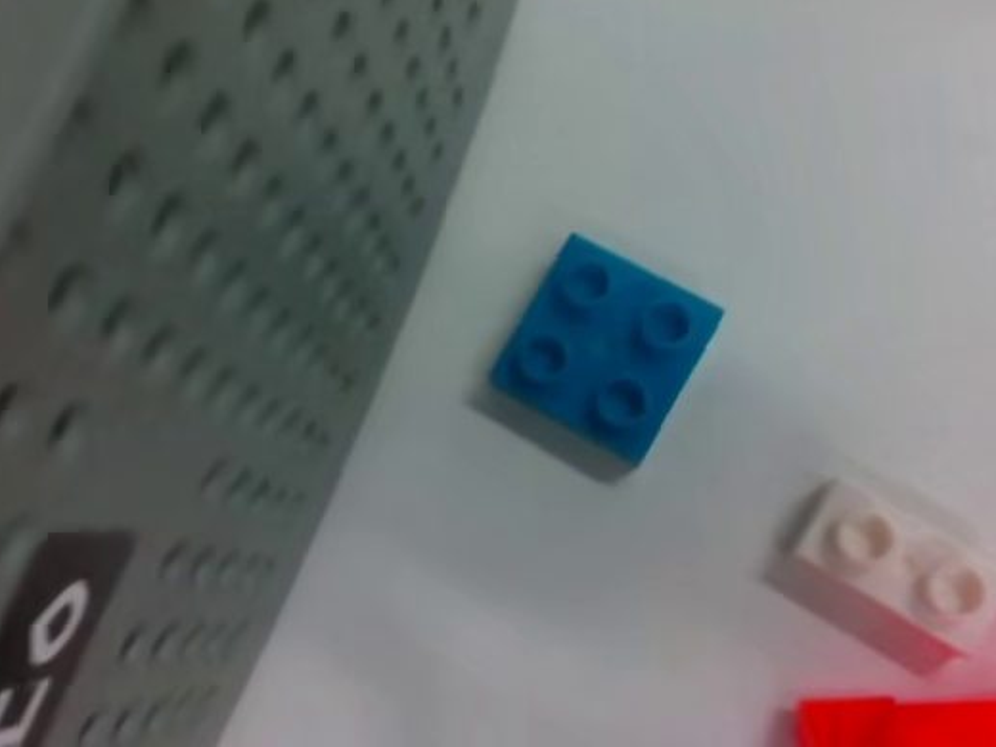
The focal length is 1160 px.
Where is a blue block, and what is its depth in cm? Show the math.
Position in the image: (608, 351)
Edge pixels: (563, 423), (646, 272)
Size in the image = sqrt((646 - 563)^2 + (423 - 272)^2) = 172 px
Actual size ≈ 3.1 cm
Distance from the camera = focal length * actual size / size in the image = 1160 * 3.1 / 172 = 20.9 cm
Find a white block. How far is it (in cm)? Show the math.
Position in the image: (887, 567)
Edge pixels: (881, 605), (930, 521)
Size in the image = sqrt((930 - 881)^2 + (605 - 521)^2) = 97 px
Actual size ≈ 1.6 cm
Distance from the camera = focal length * actual size / size in the image = 1160 * 1.6 / 97 = 19.1 cm
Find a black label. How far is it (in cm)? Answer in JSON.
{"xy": [45, 652], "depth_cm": 11.4}
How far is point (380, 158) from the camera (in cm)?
16.2
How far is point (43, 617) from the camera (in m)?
0.111
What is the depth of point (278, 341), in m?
0.148
